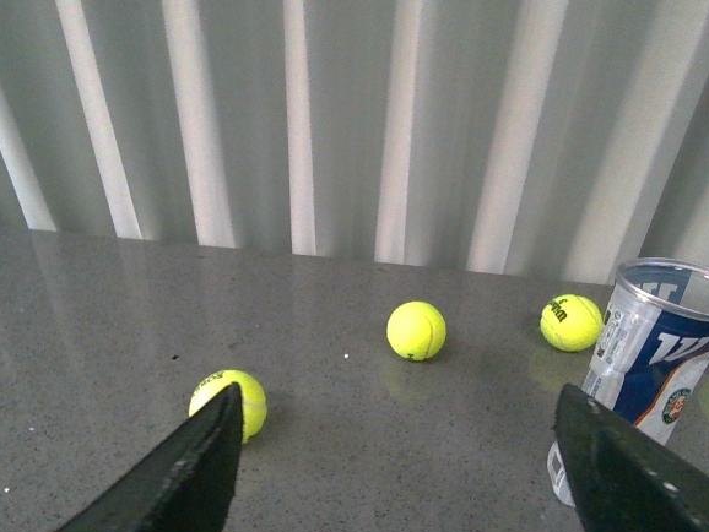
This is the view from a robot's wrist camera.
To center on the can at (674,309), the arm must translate right.
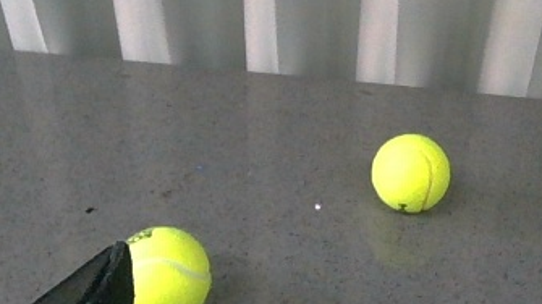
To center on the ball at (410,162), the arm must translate right.
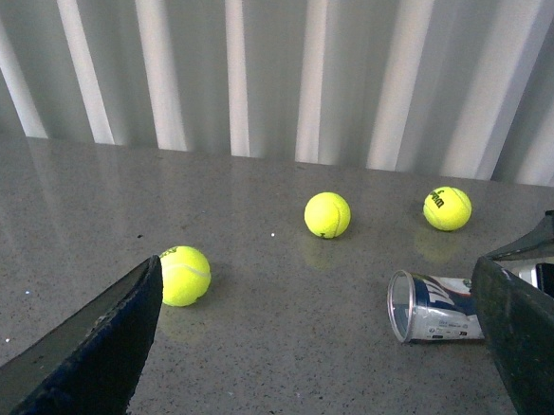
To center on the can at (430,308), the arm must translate right.
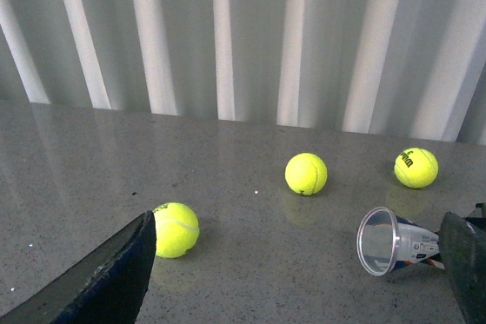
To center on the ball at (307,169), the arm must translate right.
